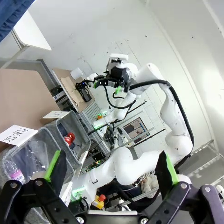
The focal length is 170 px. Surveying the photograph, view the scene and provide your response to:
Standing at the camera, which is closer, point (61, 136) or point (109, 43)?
point (61, 136)

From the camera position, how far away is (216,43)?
5.852 ft

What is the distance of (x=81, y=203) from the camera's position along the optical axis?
0.805 m

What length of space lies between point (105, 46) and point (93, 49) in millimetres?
243

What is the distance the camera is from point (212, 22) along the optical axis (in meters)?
1.614

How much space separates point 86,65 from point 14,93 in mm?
2790

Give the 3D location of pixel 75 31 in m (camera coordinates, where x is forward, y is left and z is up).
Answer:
(3.095, 0.705, 1.628)

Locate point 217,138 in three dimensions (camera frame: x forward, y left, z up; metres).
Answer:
(3.056, -2.221, -0.538)

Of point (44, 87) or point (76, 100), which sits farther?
point (76, 100)

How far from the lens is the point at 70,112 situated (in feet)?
2.856

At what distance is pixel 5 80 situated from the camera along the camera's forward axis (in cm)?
62.9

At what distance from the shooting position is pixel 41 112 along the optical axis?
0.799 m

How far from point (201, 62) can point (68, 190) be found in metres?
2.708

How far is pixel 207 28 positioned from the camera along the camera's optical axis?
1786mm

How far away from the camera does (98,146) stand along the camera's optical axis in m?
2.111

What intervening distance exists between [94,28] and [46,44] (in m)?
1.973

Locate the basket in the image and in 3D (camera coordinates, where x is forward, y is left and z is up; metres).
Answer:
(72, 129), at (0.941, 0.224, -0.102)
